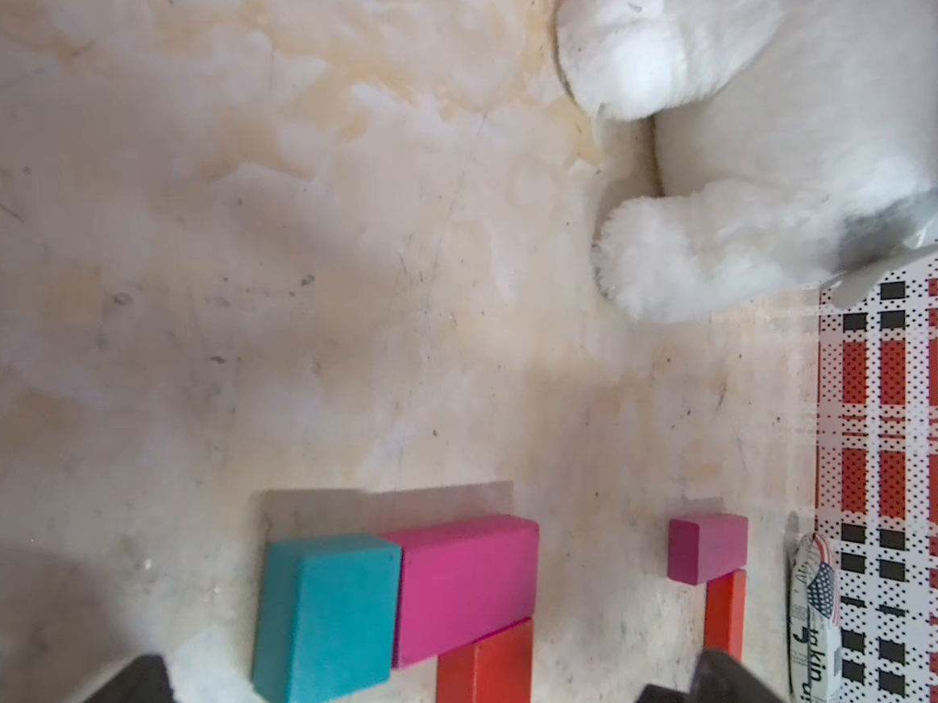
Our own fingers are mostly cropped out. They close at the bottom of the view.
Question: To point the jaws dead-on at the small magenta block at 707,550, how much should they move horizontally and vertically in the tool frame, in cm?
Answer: Go 15.0 cm to the right and 12.0 cm down.

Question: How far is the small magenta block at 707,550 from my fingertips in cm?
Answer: 24.7 cm away.

